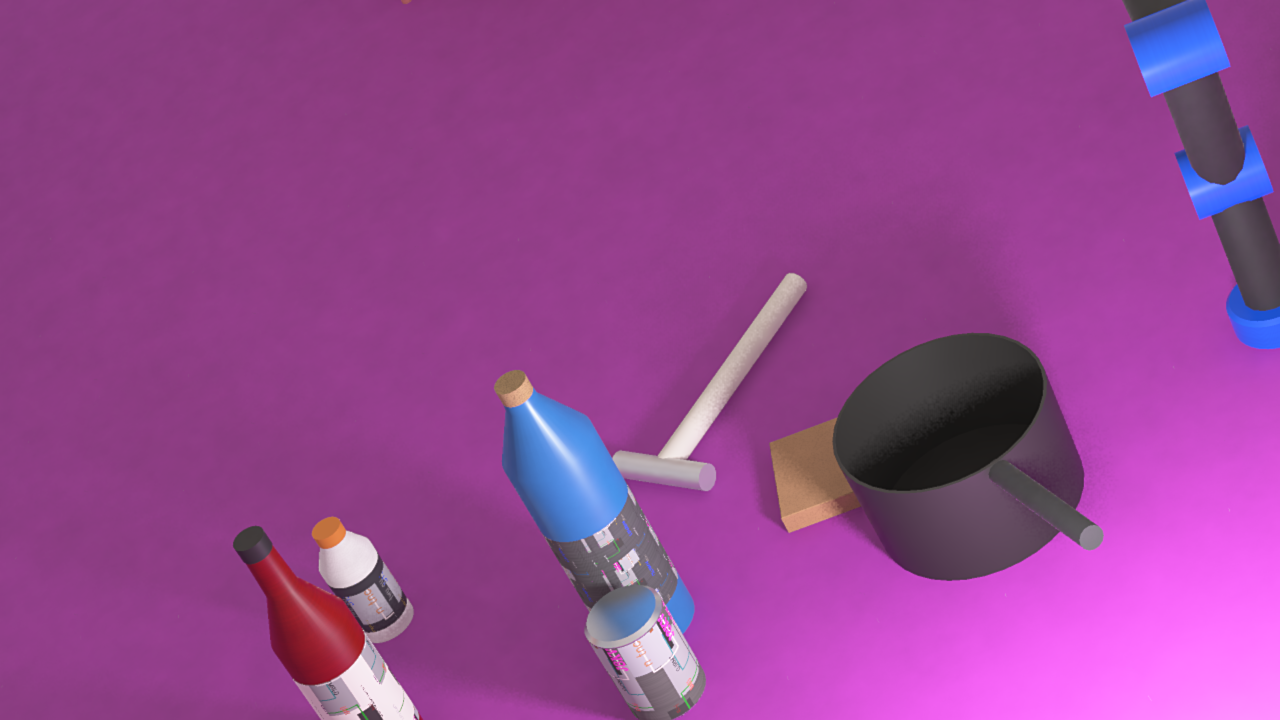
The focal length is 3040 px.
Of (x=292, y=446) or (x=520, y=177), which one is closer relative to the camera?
(x=292, y=446)

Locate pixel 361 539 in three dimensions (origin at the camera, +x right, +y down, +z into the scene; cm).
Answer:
(-26.6, 17.2, 290.7)

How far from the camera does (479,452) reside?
310.9cm

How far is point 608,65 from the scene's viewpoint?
11.698ft

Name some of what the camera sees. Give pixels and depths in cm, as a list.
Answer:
- box (810,477): 283.6 cm
- can (645,653): 264.5 cm

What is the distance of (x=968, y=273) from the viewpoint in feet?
9.840

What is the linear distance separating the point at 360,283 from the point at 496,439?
40.0 centimetres

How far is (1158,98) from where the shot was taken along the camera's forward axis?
10.118 feet

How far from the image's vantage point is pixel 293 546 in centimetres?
312.0

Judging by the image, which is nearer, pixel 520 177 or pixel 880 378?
pixel 880 378

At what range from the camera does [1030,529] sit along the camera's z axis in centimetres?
265.4

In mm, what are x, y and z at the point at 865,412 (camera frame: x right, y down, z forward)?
(205, 48, 2761)

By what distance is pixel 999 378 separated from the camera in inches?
108.84

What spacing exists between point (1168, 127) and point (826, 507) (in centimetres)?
56.5

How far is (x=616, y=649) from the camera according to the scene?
263.9cm

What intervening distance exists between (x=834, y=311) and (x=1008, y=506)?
46.4cm

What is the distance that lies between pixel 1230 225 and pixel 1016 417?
0.894ft

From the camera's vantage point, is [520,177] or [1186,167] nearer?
[1186,167]
